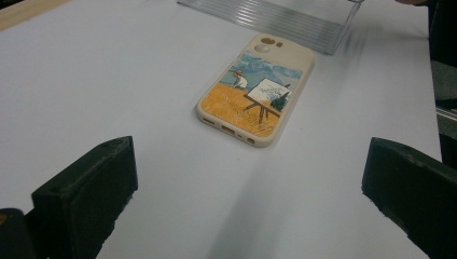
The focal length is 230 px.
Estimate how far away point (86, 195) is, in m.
0.060
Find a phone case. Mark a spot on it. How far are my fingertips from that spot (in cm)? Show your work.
Where the fingertips would meet: pixel (248, 145), depth: about 11.4 cm
Phone case: pixel (245, 105), depth: about 22.8 cm
Forward = object depth - fingertip depth = 22.8 - 11.4 = 11.4 cm
Right of the fingertips: about 0.7 cm
Down from the fingertips: about -3.1 cm
Straight-line distance = sqrt(forward^2 + right^2 + down^2) = sqrt(11.4^2 + 0.7^2 + (-3.1)^2) = 11.8 cm
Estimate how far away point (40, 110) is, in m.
0.219
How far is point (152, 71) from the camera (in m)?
0.264
